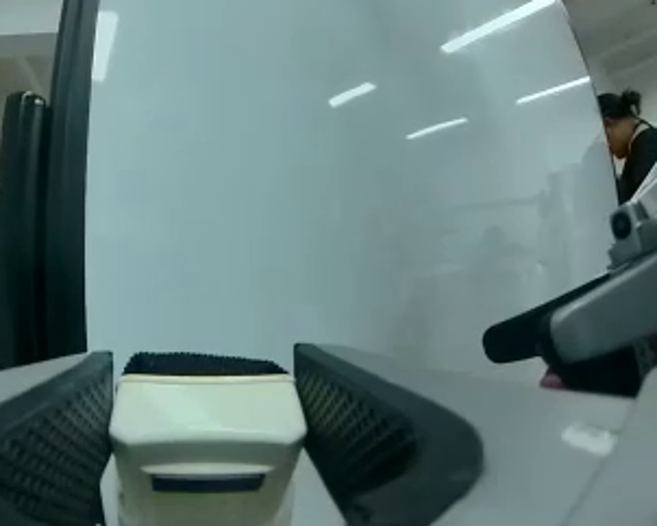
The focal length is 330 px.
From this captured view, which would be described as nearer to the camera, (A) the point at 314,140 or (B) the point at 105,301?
(B) the point at 105,301

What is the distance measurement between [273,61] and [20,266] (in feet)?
0.591

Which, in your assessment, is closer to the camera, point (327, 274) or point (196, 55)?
point (196, 55)

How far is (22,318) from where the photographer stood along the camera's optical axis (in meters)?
0.095

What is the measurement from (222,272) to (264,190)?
51mm

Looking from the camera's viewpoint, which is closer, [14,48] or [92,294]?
[92,294]

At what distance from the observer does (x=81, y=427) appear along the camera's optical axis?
0.063 meters

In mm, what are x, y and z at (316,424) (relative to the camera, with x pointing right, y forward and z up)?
(-1, 92, -45)

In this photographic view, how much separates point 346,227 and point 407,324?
0.088 meters

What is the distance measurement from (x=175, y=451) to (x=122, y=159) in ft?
0.411

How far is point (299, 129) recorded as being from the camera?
0.620 ft

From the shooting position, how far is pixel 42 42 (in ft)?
2.864

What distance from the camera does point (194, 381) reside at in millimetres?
81

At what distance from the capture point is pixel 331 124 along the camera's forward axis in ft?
0.673

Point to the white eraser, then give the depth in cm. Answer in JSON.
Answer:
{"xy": [205, 431], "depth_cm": 7.2}

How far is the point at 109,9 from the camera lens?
0.113 metres

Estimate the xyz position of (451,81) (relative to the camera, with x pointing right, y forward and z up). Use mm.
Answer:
(126, 295, 161)

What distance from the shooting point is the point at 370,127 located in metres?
0.227
